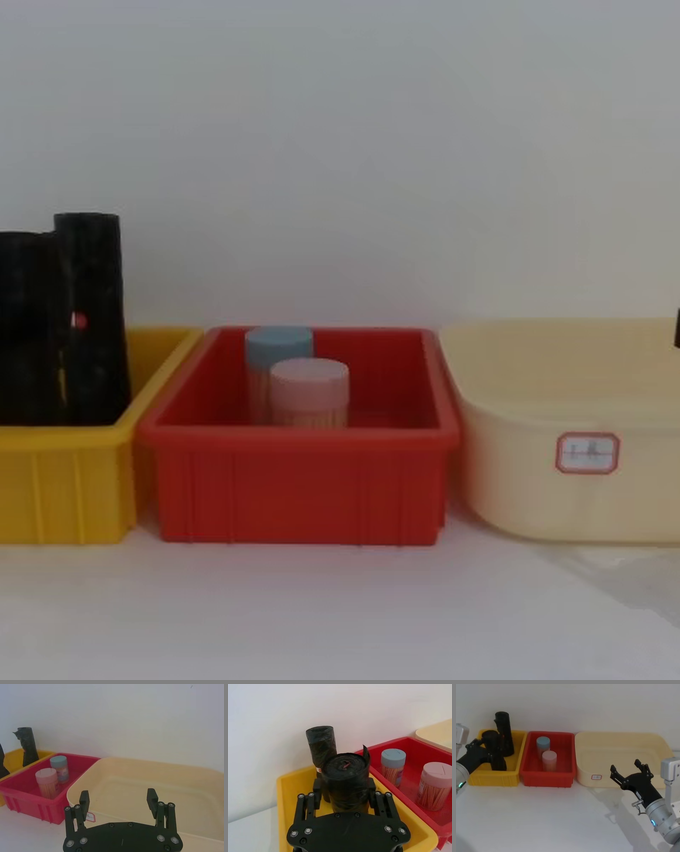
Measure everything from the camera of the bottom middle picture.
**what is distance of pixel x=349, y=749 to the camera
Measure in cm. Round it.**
Its depth is about 33 cm.

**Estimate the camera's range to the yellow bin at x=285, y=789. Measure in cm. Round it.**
Approximately 30 cm.

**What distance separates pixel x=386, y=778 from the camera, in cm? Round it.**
Somewhere near 32 cm.

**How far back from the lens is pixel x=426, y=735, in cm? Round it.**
Its depth is about 42 cm.

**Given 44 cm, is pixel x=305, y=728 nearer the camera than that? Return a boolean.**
True

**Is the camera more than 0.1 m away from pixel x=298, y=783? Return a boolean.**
True

